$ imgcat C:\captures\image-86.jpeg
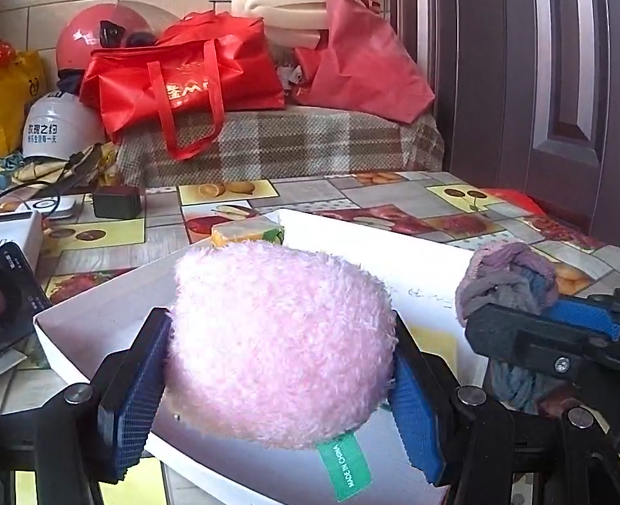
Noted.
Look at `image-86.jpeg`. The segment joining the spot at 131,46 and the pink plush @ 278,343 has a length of 87.5 centimetres.
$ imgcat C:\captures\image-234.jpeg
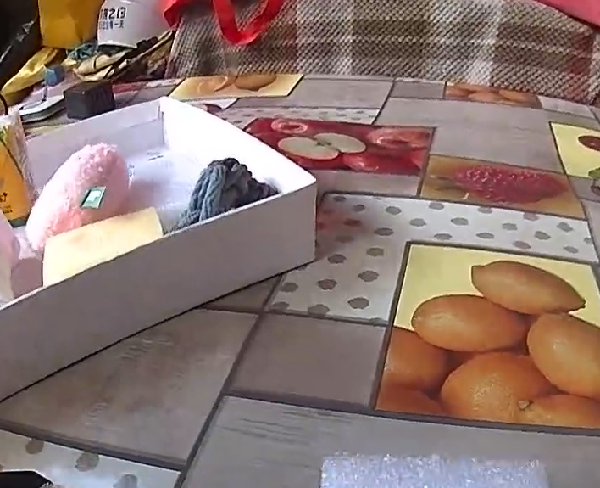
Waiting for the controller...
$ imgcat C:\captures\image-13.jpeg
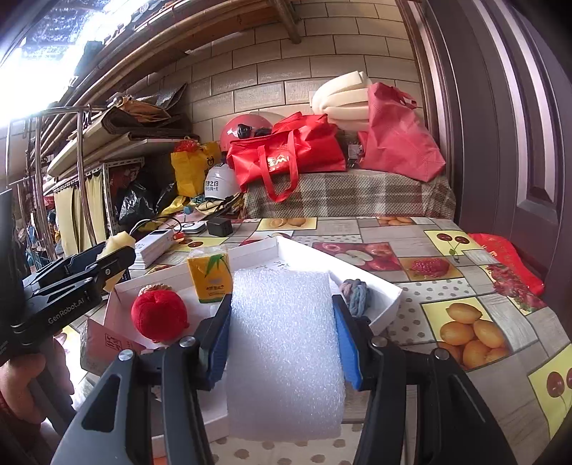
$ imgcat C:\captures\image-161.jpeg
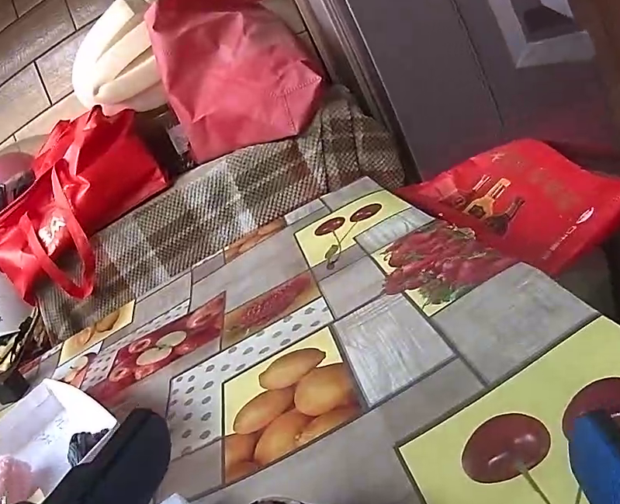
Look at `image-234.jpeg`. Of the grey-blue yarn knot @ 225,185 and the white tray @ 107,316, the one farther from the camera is the grey-blue yarn knot.
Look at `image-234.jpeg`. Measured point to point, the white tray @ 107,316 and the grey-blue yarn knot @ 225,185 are 8.5 centimetres apart.
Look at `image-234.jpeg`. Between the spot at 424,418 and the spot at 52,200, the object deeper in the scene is the spot at 52,200.
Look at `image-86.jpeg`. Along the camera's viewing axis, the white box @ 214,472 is 13.5 centimetres out.
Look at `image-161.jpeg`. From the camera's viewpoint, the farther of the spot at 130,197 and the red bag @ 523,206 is the spot at 130,197.
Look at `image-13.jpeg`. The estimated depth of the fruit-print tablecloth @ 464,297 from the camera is 22.5 centimetres.
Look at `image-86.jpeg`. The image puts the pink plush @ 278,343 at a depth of 9.2 centimetres.
